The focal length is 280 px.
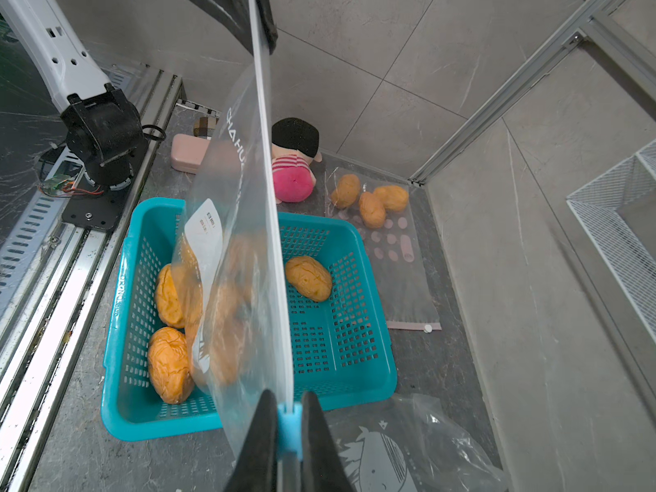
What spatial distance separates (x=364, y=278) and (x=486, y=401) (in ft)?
1.28

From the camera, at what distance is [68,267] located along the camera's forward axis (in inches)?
13.83

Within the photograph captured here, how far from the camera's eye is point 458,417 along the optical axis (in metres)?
0.54

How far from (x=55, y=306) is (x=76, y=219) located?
12.3cm

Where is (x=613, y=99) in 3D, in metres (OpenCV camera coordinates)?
(0.493, -0.239, 0.550)

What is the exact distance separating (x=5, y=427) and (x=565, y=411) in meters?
0.79

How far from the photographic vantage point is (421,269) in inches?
26.60

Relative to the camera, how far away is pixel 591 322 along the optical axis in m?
0.51

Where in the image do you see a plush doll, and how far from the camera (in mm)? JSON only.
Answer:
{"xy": [294, 170], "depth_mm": 550}

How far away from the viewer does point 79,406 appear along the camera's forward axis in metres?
0.29

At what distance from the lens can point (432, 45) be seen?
617 mm

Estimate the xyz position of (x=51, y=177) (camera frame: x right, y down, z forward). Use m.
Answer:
(-0.435, -0.101, 0.382)

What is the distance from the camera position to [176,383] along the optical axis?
0.974ft

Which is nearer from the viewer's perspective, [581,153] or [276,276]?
[276,276]

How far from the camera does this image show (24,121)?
0.40 meters

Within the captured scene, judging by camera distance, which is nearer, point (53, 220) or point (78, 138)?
point (78, 138)

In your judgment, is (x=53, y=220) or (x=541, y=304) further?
(x=541, y=304)

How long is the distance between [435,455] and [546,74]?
737mm

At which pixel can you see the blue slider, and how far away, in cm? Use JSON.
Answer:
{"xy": [290, 430], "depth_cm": 7.3}
